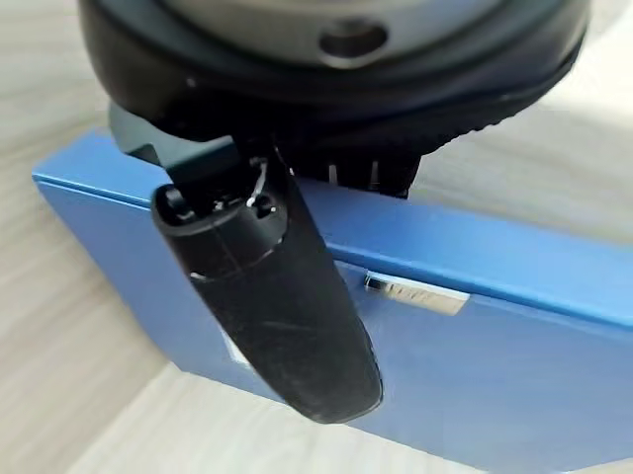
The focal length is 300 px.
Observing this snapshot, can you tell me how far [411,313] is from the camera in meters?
0.10

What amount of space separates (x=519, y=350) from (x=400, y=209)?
0.195 feet

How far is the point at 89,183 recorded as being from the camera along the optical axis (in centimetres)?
10.3

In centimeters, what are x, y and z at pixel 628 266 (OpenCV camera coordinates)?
(9.5, 0.6, 9.0)

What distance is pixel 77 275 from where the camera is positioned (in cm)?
16.6

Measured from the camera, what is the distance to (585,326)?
0.08 m

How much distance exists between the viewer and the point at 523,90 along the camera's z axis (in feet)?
0.15

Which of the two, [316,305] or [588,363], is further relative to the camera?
[588,363]

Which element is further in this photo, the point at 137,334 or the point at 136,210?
the point at 137,334

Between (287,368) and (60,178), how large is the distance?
10.6 centimetres

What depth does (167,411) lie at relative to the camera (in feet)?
0.80

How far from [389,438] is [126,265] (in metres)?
0.23

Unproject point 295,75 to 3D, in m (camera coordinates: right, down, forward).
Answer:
(-0.003, -0.025, 0.044)

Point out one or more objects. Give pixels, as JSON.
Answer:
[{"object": "small metal label holder", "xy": [414, 293]}]

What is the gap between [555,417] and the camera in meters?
0.12

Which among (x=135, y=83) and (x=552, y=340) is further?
(x=552, y=340)

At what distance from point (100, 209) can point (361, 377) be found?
106mm

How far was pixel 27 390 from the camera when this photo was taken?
165 mm
